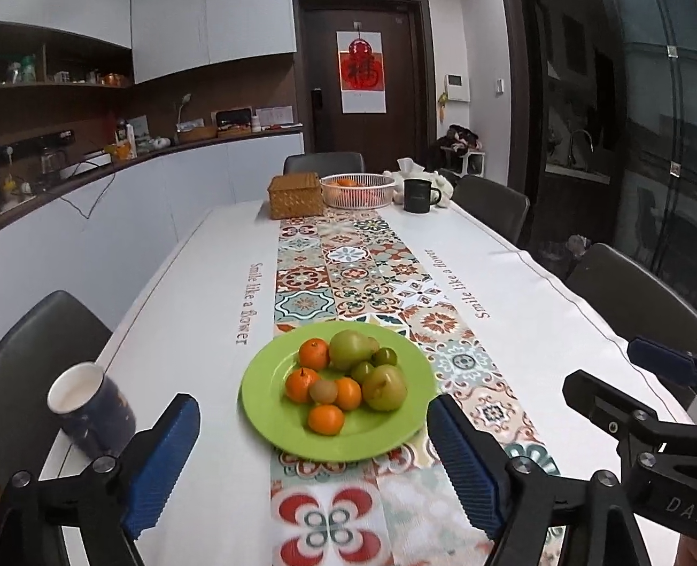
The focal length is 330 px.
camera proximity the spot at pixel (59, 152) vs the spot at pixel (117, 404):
the spot at pixel (117, 404)
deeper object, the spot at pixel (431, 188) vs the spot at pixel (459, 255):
the spot at pixel (431, 188)
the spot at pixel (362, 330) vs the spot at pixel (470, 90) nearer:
the spot at pixel (362, 330)
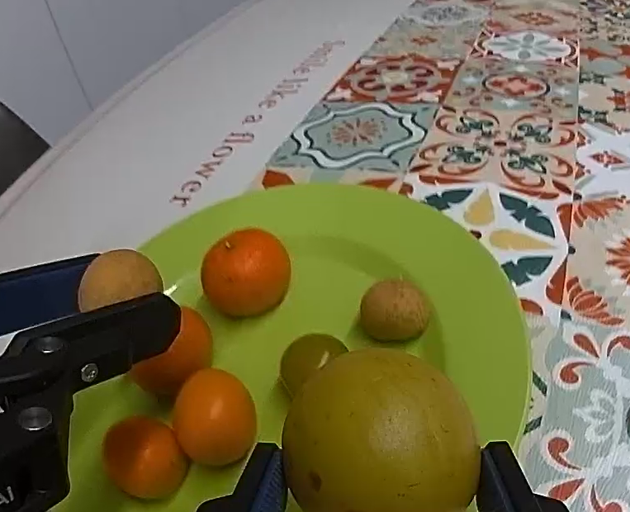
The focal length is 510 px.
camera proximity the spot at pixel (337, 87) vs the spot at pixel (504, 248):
the spot at pixel (504, 248)
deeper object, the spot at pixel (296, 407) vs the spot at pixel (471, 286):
the spot at pixel (471, 286)
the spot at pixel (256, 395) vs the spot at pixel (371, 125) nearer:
the spot at pixel (256, 395)
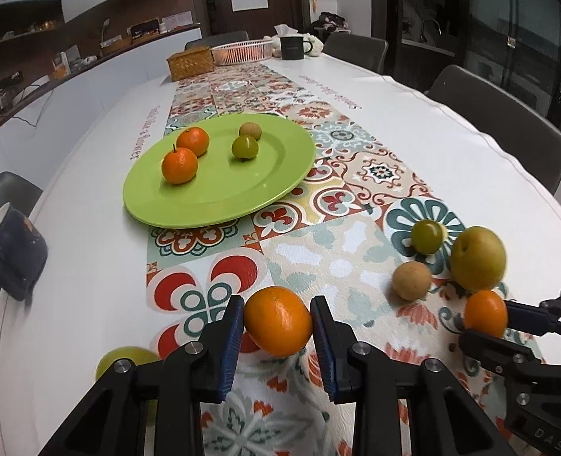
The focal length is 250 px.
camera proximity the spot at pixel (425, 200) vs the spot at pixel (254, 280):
the spot at pixel (254, 280)
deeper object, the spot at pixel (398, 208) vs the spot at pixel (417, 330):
the spot at pixel (398, 208)
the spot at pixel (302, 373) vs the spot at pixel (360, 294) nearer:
the spot at pixel (302, 373)
